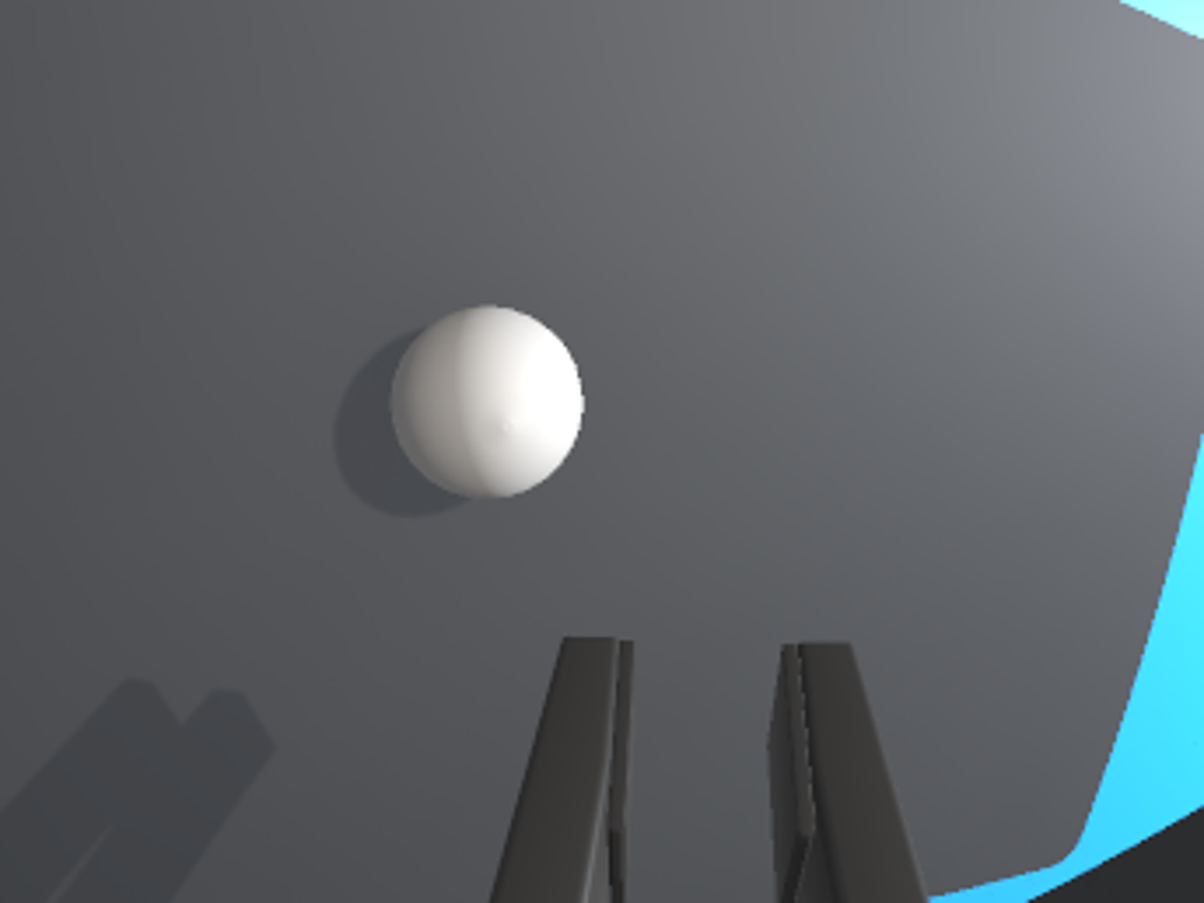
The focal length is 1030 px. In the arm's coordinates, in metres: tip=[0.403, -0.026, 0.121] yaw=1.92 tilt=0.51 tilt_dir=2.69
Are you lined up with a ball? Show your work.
Ball: at (484, 404)
Where the gripper would land: (506, 456)
Gap right in the image ≈ -0.004 m
Gap up in the image ≈ 0.011 m
Image right, in the arm's axes = (cos(yaw), sin(yaw)) = (cos(1.92), sin(1.92)) = (-0.342, 0.940)
Image up, in the arm's axes = (-sin(yaw), cos(yaw)) = (-0.940, -0.342)
Move = gap right × image right + gap up × image up = -0.004 × (-0.342, 0.940) + 0.011 × (-0.940, -0.342) = (-0.009, -0.008) m
Goal = tip + move = (0.403, -0.026) + (-0.009, -0.008) = (0.394, -0.034) m
Distance to move = √((-0.009)² + (-0.008)²) = 0.012 m
Lined up (within 0.02 m)? 0.012 < 0.02, so yes
